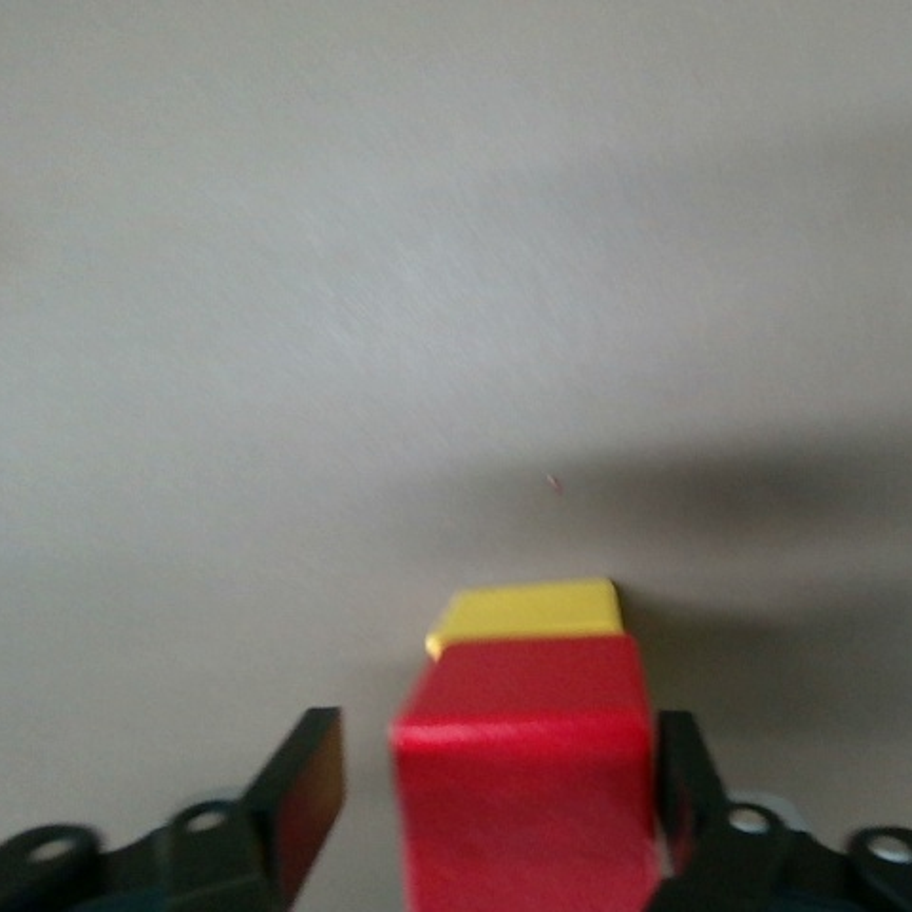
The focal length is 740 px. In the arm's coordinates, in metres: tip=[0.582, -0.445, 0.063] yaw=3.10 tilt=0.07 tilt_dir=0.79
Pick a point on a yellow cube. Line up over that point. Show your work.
Yellow cube: pixel (574, 607)
Going straight down, the gripper lands at: (499, 742)
Gap right in the image ≈ 0.016 m
Gap up in the image ≈ 0.016 m
Image right, in the arm's axes = (cos(yaw), sin(yaw)) = (cos(3.10), sin(3.10)) = (-0.999, 0.042)
Image up, in the arm's axes = (-sin(yaw), cos(yaw)) = (-0.042, -0.999)
Move = gap right × image right + gap up × image up = 0.016 × (-0.999, 0.042) + 0.016 × (-0.042, -0.999) = (-0.017, -0.015) m
Goal = tip + move = (0.582, -0.445) + (-0.017, -0.015) = (0.565, -0.460) m
Length of the move = √((-0.017)² + (-0.015)²) = 0.023 m
Lined up before moving (within 0.02 m)? 0.023 ≥ 0.02, so no
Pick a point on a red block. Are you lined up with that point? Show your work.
Red block: pixel (521, 736)
Going straight down, the gripper lands at: (499, 742)
Gap right in the image ≈ 0.007 m
Gap up in the image ≈ 0.014 m
Image right, in the arm's axes = (cos(yaw), sin(yaw)) = (cos(3.10), sin(3.10)) = (-0.999, 0.042)
Image up, in the arm's axes = (-sin(yaw), cos(yaw)) = (-0.042, -0.999)
Move = gap right × image right + gap up × image up = 0.007 × (-0.999, 0.042) + 0.014 × (-0.042, -0.999) = (-0.008, -0.014) m
Goal = tip + move = (0.582, -0.445) + (-0.008, -0.014) = (0.574, -0.459) m
Length of the move = √((-0.008)² + (-0.014)²) = 0.016 m
Lined up (within 0.02 m)? 0.016 < 0.02, so yes
